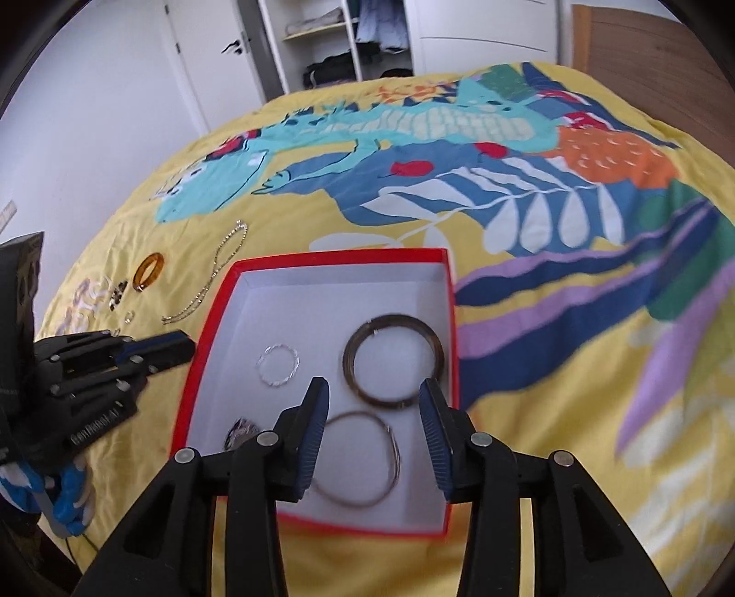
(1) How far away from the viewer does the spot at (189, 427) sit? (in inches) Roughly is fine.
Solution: 7
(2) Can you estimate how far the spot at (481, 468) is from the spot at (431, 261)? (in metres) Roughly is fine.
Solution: 0.18
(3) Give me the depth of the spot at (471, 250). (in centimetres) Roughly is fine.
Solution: 25
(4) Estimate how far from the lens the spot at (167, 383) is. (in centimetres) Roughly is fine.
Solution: 23
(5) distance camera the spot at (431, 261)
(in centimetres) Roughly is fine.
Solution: 23
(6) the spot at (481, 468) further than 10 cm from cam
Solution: No.
